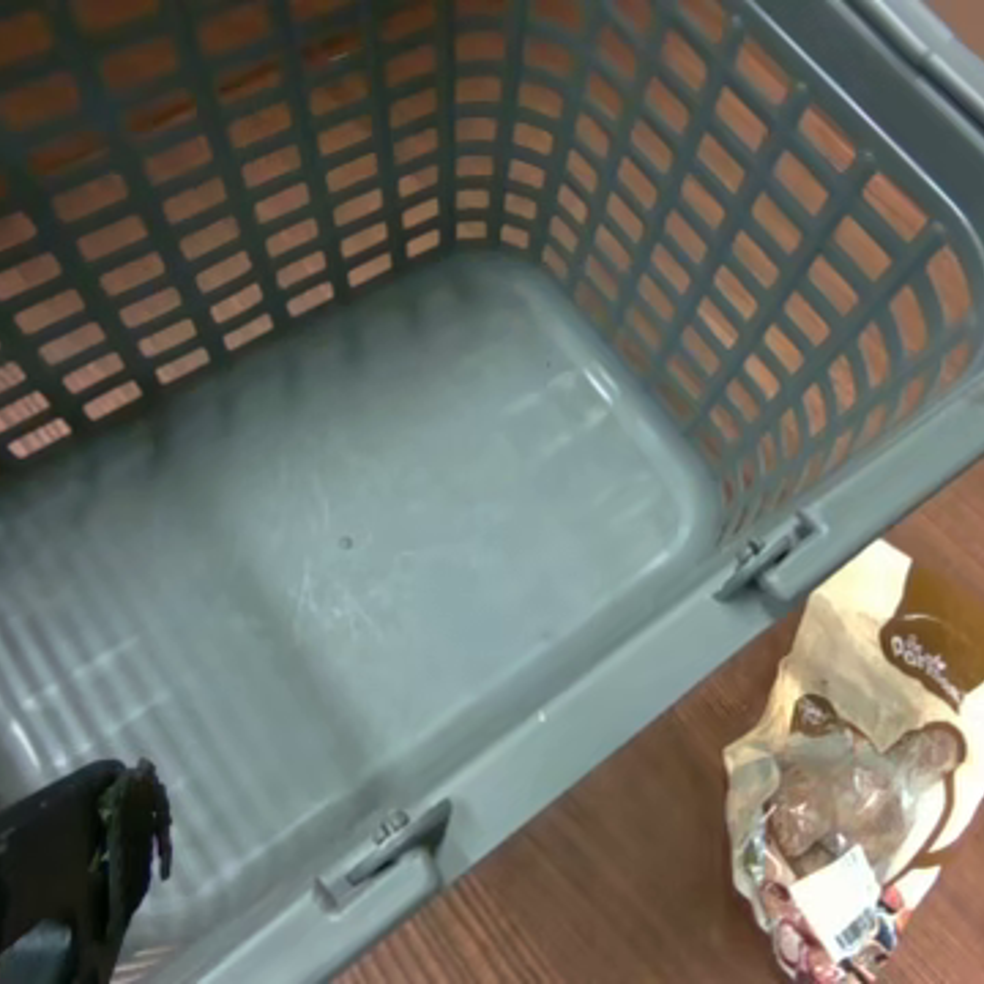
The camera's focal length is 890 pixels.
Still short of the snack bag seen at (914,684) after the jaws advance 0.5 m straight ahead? No
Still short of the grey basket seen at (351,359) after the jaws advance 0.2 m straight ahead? Yes
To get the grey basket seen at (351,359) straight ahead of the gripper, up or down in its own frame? Down
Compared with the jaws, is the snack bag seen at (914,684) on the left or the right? Right
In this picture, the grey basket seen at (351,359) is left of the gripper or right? Left
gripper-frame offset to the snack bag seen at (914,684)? Right 0.163 m; down 0.210 m; forward 0.288 m
